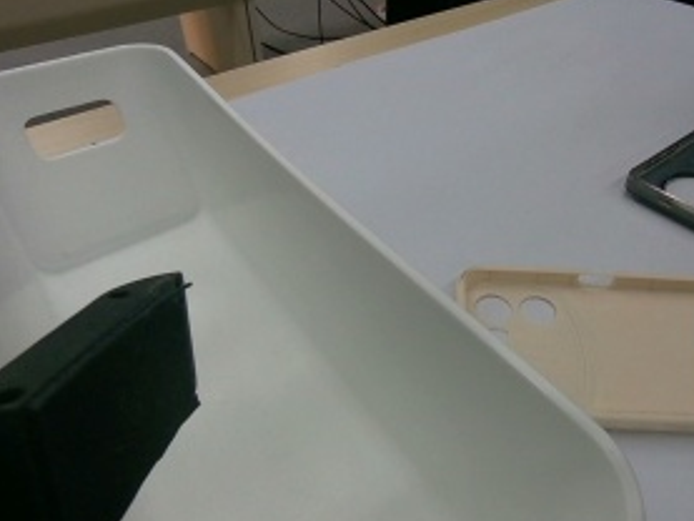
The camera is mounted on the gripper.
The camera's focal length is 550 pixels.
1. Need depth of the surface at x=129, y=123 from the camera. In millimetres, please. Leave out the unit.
278
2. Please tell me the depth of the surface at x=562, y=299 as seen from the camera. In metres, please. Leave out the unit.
0.254
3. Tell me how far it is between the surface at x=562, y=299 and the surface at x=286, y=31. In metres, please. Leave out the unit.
2.226
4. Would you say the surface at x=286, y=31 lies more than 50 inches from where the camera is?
Yes.
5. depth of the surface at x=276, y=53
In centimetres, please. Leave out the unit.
210.8
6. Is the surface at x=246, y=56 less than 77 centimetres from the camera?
No.
